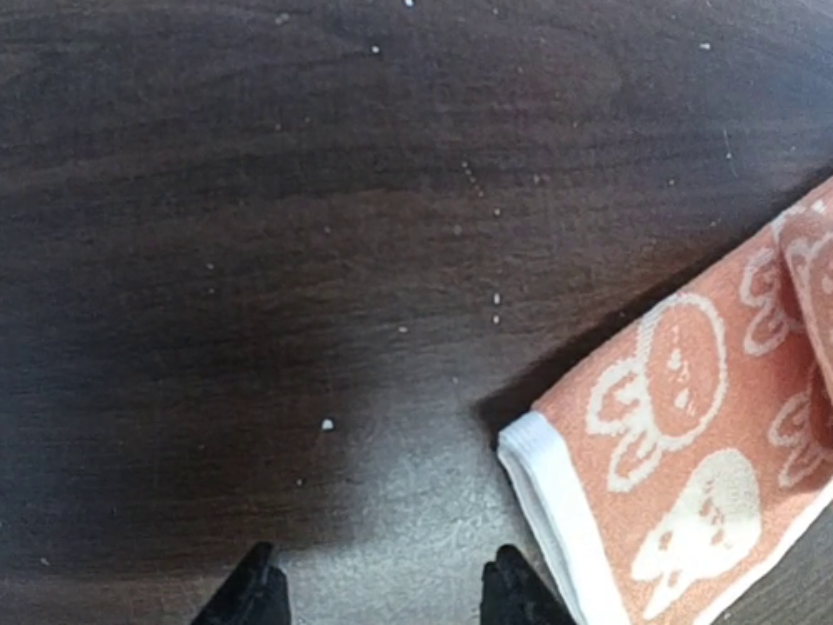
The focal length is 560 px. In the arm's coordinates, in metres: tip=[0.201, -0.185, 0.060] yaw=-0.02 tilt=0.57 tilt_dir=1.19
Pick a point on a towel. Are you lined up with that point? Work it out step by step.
Towel: at (670, 469)
Going straight down, the gripper lands at: (341, 496)
Offset right in the image ≈ 0.104 m
Offset up in the image ≈ 0.000 m
Image right, in the arm's axes = (cos(yaw), sin(yaw)) = (cos(-0.02), sin(-0.02)) = (1.000, -0.020)
Image up, in the arm's axes = (-sin(yaw), cos(yaw)) = (0.020, 1.000)
Move = offset right × image right + offset up × image up = 0.104 × (1.000, -0.020) + 0.000 × (0.020, 1.000) = (0.104, -0.002) m
Goal = tip + move = (0.201, -0.185) + (0.104, -0.002) = (0.305, -0.187) m
Length of the move = √(0.104² + (-0.002)²) = 0.104 m
Lined up (within 0.02 m)? 0.104 ≥ 0.02, so no
